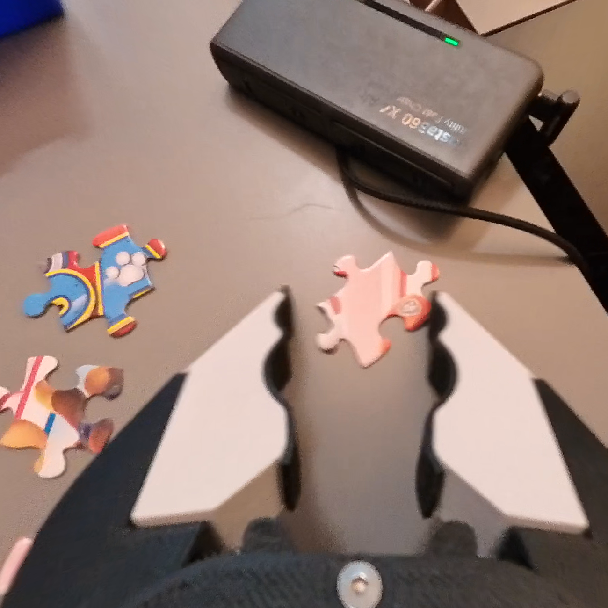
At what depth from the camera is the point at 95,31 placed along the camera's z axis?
213 mm

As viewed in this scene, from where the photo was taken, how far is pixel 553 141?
14.8cm

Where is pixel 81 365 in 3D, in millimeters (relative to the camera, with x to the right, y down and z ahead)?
(-85, 25, 165)

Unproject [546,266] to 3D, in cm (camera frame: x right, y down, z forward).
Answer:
(10.3, -1.5, 14.5)

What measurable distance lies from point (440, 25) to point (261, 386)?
15.6cm

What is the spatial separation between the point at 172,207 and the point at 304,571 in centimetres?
16.1

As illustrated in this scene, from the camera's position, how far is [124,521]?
0.064 meters

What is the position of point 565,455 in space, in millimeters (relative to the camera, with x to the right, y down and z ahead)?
(50, 29, 63)

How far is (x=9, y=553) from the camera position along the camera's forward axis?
0.148m

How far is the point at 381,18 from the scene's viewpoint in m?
0.156

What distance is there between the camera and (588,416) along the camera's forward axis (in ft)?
0.416

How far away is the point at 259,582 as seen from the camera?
1.95 inches

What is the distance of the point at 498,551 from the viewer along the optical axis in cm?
5.8

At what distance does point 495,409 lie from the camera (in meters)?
0.075
